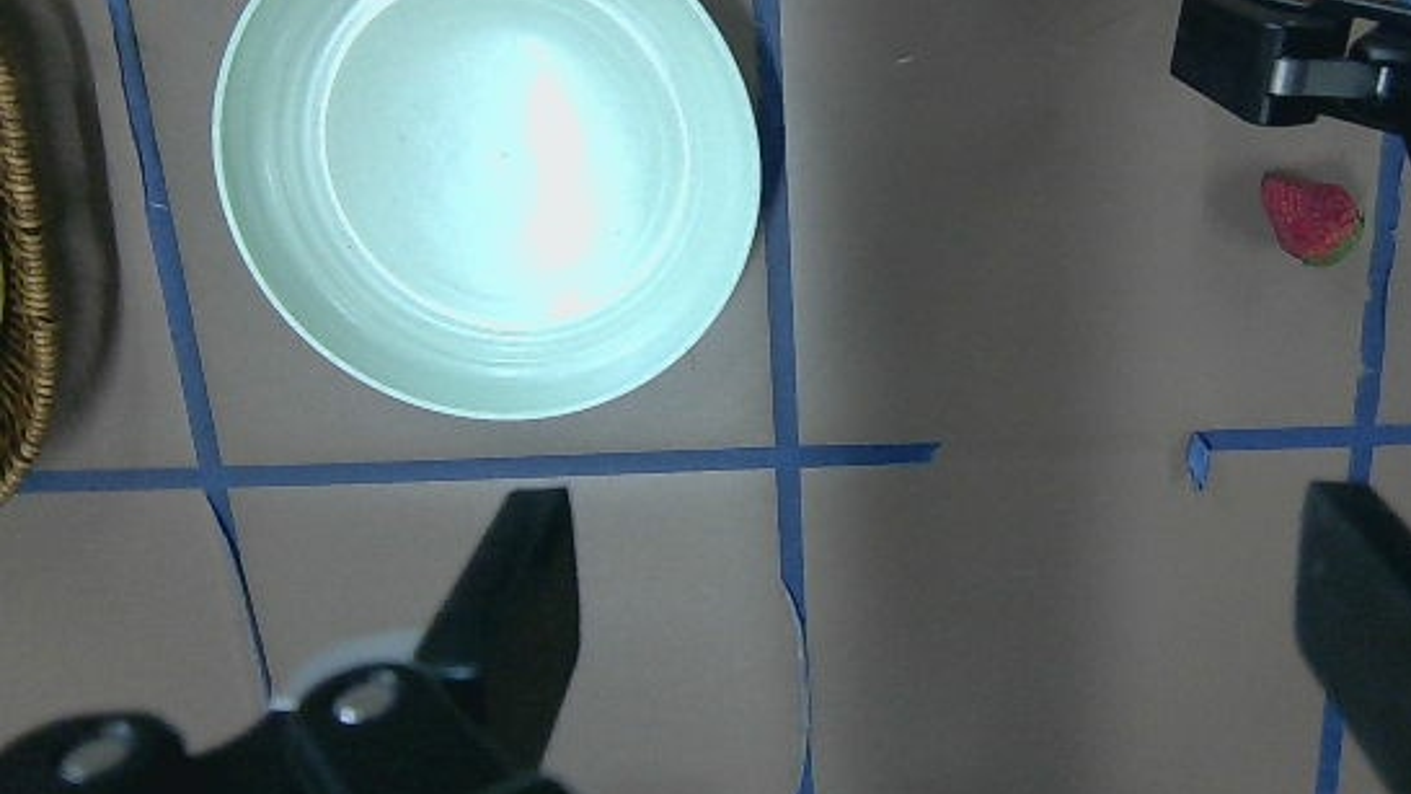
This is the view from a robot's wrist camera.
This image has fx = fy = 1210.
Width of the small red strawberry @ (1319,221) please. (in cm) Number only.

3

